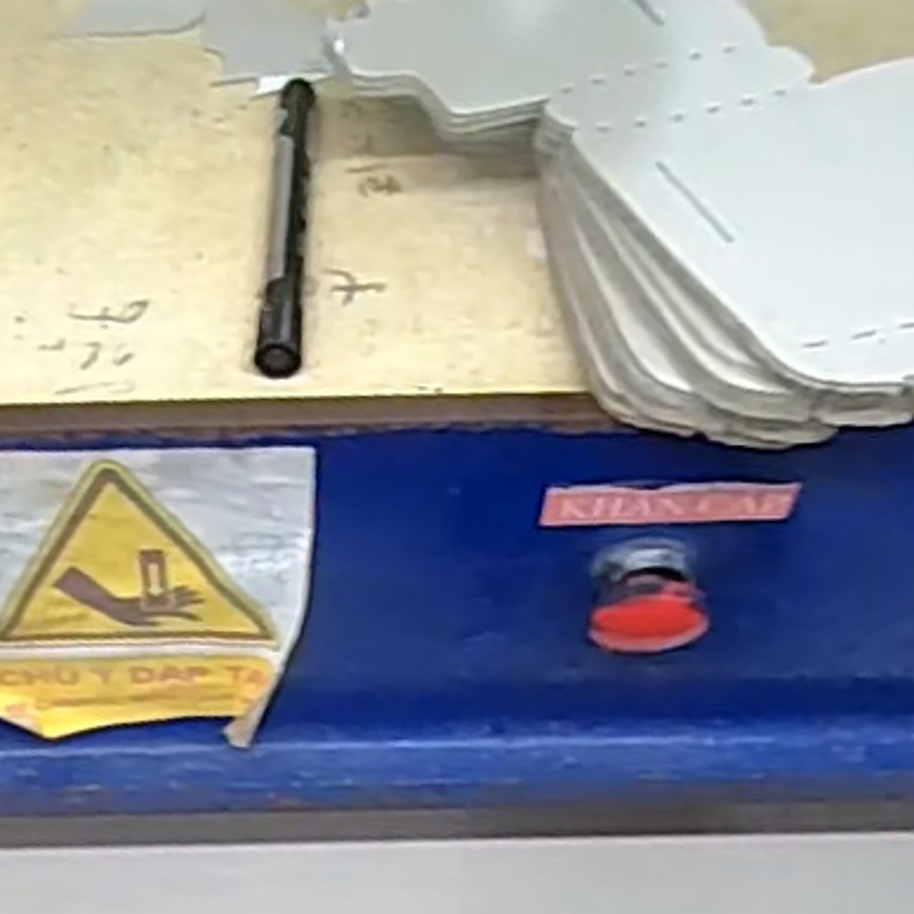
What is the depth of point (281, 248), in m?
0.461
